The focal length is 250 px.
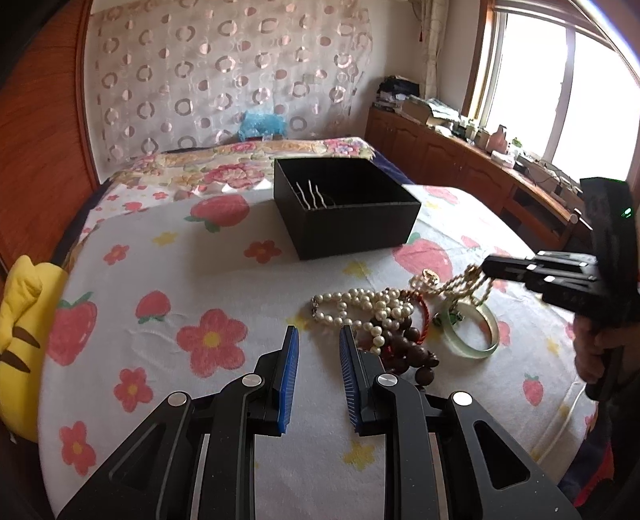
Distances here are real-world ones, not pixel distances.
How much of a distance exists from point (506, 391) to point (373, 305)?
149 mm

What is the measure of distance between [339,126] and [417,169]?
0.827 meters

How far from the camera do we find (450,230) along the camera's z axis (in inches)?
12.36

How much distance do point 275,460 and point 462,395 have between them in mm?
111

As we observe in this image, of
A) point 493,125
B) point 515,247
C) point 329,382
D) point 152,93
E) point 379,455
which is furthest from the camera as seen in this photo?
point 493,125

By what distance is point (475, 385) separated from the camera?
0.150 m

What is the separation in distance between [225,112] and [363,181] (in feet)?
6.062

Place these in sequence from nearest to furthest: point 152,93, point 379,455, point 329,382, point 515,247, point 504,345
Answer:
1. point 379,455
2. point 329,382
3. point 504,345
4. point 515,247
5. point 152,93

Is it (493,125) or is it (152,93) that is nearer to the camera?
(152,93)

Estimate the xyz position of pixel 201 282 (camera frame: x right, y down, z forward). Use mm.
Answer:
(-104, 18, 198)

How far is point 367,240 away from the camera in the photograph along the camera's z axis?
9.52 inches

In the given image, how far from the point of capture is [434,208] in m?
0.356

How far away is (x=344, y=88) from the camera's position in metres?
1.728

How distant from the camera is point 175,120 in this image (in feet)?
4.764

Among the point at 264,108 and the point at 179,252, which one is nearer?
the point at 179,252

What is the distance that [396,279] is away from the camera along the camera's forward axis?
0.229 m

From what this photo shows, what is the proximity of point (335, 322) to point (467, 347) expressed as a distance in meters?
0.116

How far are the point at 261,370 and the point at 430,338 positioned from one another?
0.152 m

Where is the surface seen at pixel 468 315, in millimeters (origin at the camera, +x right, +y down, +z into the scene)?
(145, 53, 204)

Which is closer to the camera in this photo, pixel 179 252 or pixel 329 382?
pixel 329 382

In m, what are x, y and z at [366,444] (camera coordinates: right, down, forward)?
(0.029, 0.113, 0.119)

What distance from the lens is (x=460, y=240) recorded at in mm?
300

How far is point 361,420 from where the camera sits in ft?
0.203
